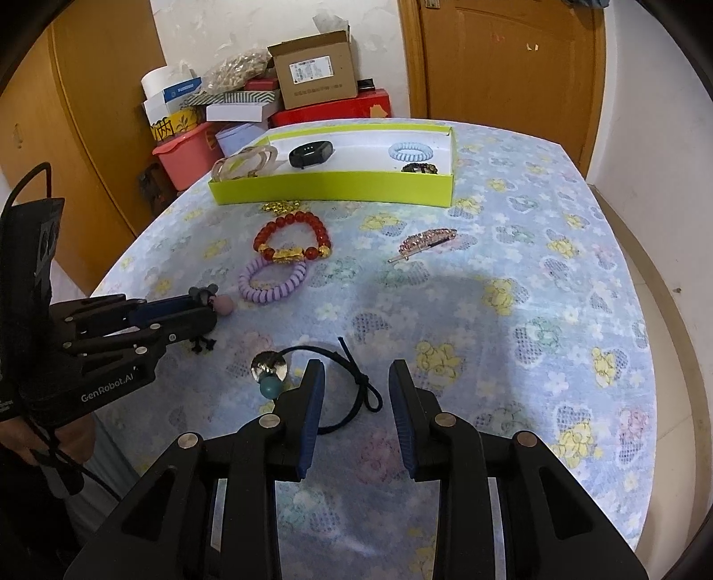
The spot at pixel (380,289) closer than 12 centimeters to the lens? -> no
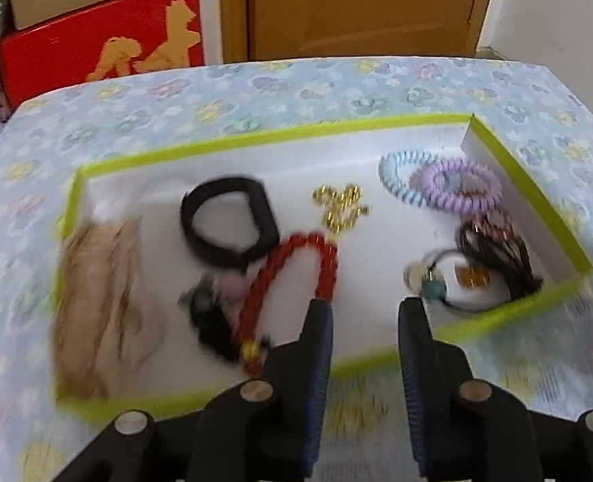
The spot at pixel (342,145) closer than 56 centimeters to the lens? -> yes
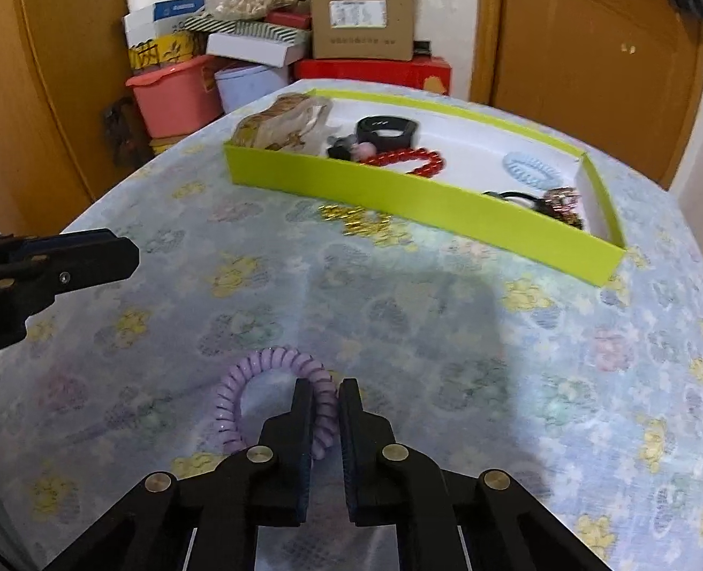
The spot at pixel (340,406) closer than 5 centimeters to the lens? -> no
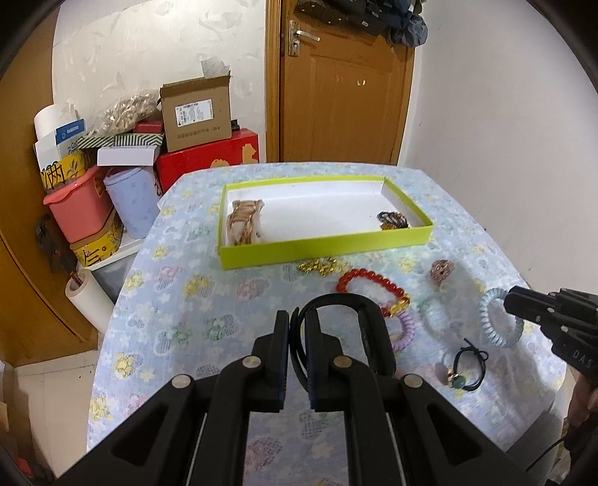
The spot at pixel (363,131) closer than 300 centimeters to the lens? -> yes
